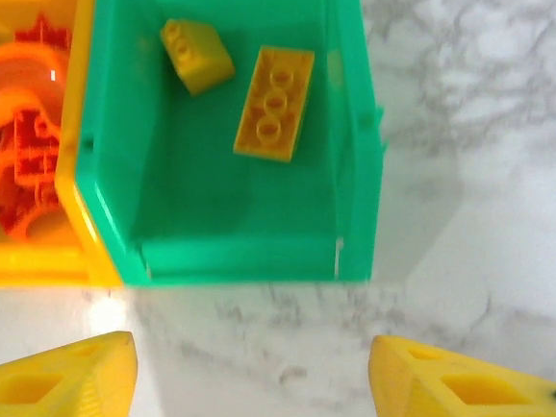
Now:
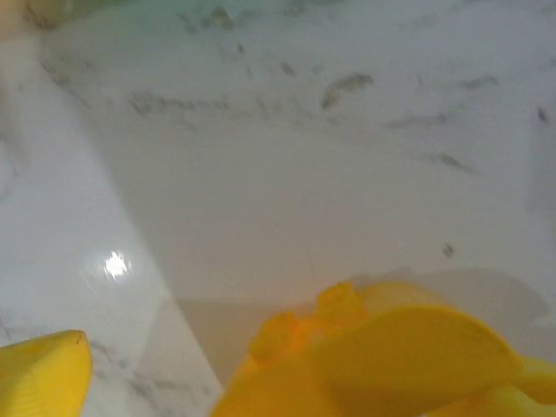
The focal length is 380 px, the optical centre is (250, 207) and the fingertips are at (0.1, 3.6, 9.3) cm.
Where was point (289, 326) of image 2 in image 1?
out of view
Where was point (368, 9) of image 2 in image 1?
[312, 334]
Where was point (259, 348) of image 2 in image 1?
out of view
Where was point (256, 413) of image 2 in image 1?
out of view
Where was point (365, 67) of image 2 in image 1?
[304, 366]
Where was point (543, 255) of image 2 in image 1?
out of view
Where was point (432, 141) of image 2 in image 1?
out of view
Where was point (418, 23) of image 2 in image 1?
[334, 351]
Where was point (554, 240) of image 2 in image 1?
out of view
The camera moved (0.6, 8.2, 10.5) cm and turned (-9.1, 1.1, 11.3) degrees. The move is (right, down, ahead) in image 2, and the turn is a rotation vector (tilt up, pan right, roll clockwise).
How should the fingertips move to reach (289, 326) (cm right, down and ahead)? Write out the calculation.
Match in image 1: out of view, so can't triangulate
Depth by eye ≈ 9.3 cm
Right of the camera = (x - centre x) × depth / focal length = (289 - 250) × 9.3 / 380 = 1.0 cm
Down from the camera = (y - centre y) × depth / focal length = (326 - 207) × 9.3 / 380 = 2.9 cm
From the fingertips = (right, down, depth) - fingertips = (1.0, 2.9, 9.3) - (0.1, 3.6, 9.3) = (0.9, -0.7, 0.0) cm
Between the fingers? yes
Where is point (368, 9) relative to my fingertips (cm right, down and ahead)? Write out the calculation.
Match in image 1: (312, 334)
Lens distortion: small
Without the rotation = (312, 334) rotated by (9.1, -1.1, -11.3) degrees = (319, 257)
Parallax in y = 257 - 9 = 248 px
Pixels from centre = 257 - 207 = 50 px
Depth = (focal length × move down - pixels from centre × move ahead) / parallax = (380 × 8.2 - 50 × 10.5) / 248 = (3116 - 525) / 248 = 2591 / 248 = 10.4 cm
Right of the camera = (x - centre x) × depth / focal length = (368 - 250) × 10.4 / 380 = 3.2 cm
Down from the camera = (y - centre y) × depth / focal length = (9 - 207) × 10.4 / 380 = -5.4 cm
From the fingertips = (right, down, depth) - fingertips = (3.2, -5.4, 10.4) - (0.1, 3.6, 9.3) = (3.1, -9.0, 1.1) cm
Between the fingers? no
